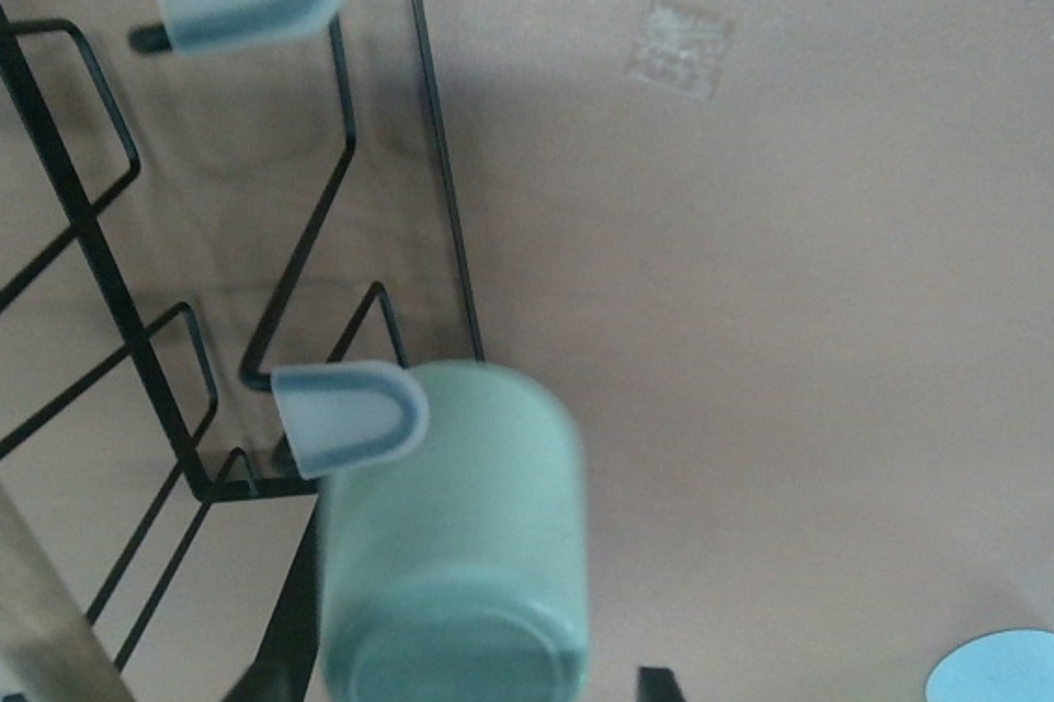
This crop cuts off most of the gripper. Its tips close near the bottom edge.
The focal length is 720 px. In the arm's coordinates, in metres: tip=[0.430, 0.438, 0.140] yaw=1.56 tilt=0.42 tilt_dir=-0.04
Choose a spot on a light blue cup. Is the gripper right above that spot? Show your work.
Light blue cup: at (455, 622)
Going straight down, the gripper lands at: (467, 689)
Gap right in the image ≈ -0.002 m
Gap up in the image ≈ 0.020 m
Image right, in the arm's axes = (cos(yaw), sin(yaw)) = (cos(1.56), sin(1.56)) = (0.011, 1.000)
Image up, in the arm's axes = (-sin(yaw), cos(yaw)) = (-1.000, 0.011)
Move = gap right * image right + gap up * image up = -0.002 * (0.011, 1.000) + 0.020 * (-1.000, 0.011) = (-0.020, -0.002) m
New position = tip + move = (0.430, 0.438) + (-0.020, -0.002) = (0.410, 0.436) m
Distance to move = sqrt((-0.020)^2 + (-0.002)^2) = 0.02010 m
Lined up (within 0.02 m)? 0.02010 >= 0.02, so no
